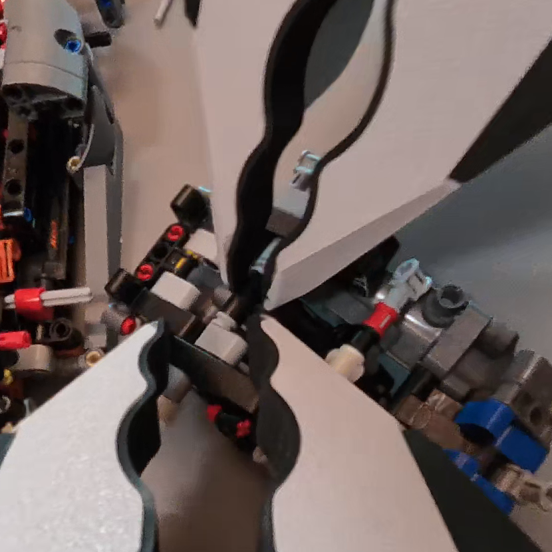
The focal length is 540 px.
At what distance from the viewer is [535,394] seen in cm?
13.6

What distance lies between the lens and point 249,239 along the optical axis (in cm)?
14.4

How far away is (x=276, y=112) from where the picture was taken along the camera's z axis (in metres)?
0.122

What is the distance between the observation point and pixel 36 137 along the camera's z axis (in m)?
0.188

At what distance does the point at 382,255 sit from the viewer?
157 millimetres

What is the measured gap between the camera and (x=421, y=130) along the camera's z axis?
108mm

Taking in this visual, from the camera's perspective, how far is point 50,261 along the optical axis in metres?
0.178

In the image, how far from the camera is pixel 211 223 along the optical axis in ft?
0.568

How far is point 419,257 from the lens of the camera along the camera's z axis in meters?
0.187
